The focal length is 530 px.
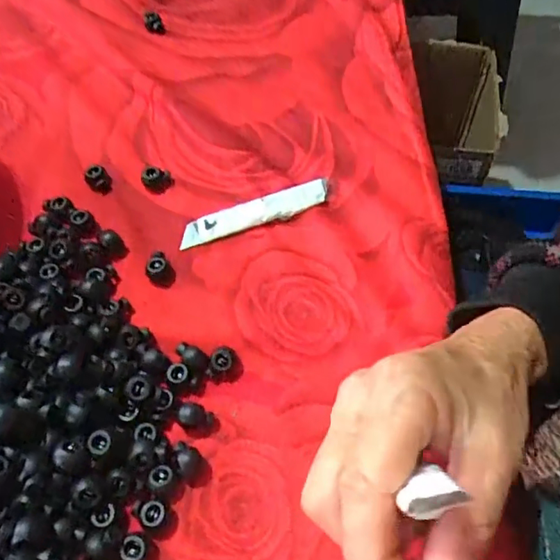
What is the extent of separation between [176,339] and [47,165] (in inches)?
6.92

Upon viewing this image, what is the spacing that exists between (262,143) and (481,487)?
279 mm

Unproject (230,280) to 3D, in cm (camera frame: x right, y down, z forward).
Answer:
(-3.1, 0.0, 33.0)

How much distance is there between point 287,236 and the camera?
1.127 ft

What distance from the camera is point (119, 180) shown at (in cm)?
37.1

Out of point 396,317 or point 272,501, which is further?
point 396,317

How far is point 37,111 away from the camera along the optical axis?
41.5 centimetres

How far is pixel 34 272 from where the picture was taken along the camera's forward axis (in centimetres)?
31.9

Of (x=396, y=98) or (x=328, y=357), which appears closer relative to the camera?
(x=328, y=357)

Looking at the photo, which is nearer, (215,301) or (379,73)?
(215,301)

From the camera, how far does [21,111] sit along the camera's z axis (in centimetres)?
41.3

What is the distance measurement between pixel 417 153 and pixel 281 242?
4.99 inches

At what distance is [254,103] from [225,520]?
11.44 inches

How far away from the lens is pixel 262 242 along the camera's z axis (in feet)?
1.114

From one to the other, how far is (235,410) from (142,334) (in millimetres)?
69

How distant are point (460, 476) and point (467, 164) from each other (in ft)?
1.944

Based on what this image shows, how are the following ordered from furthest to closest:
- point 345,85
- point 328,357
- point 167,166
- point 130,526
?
point 345,85
point 167,166
point 328,357
point 130,526

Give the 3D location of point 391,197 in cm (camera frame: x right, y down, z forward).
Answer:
(7.5, -5.6, 36.1)

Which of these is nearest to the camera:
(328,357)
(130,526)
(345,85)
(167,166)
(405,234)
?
(130,526)

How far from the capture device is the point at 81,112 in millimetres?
412

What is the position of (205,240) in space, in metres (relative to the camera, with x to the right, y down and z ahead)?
(-0.048, -0.026, 0.344)

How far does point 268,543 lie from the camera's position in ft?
0.850

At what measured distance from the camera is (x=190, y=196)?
36.8 cm
